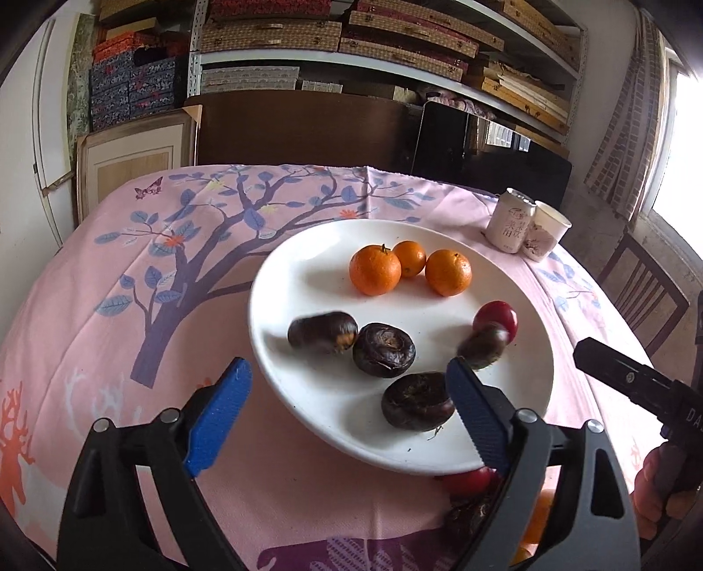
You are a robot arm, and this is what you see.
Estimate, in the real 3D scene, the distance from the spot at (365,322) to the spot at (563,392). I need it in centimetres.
21.5 cm

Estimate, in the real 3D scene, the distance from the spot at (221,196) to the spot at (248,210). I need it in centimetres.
6.4 cm

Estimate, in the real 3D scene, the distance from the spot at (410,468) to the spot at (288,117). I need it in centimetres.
109.4 cm

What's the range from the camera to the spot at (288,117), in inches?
34.2 in

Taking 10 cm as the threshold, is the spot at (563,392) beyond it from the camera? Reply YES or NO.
YES

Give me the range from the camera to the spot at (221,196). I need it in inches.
13.7 in

